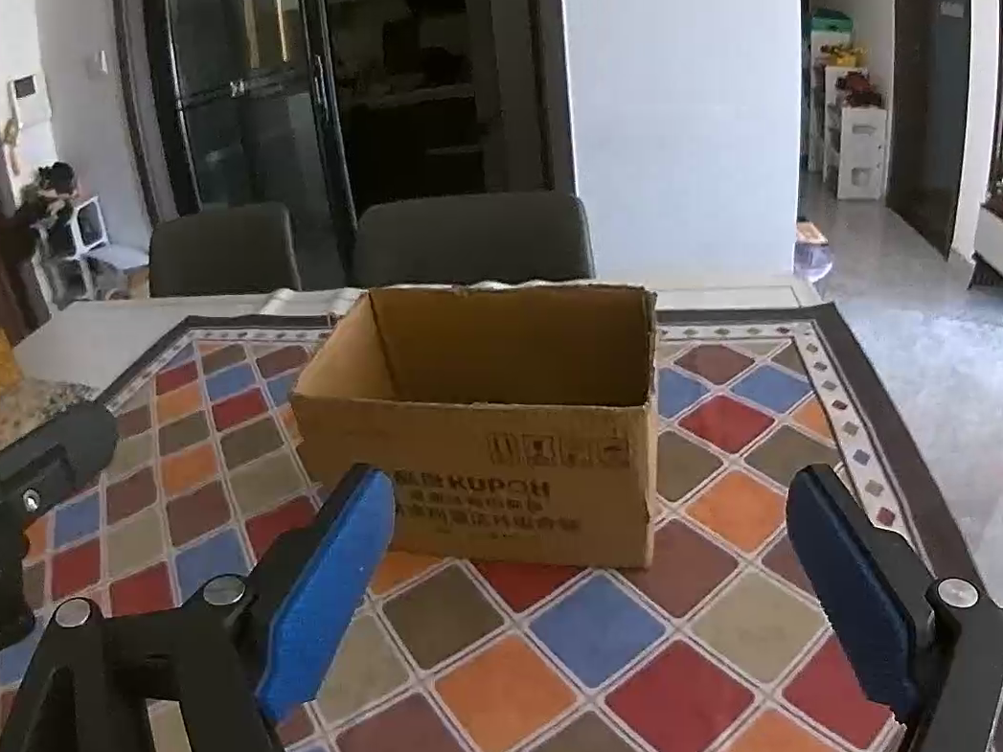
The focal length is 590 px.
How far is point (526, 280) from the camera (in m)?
0.856
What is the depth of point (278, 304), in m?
0.833
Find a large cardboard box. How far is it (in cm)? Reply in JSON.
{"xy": [568, 455], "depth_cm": 32.9}
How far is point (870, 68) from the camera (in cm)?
330.5
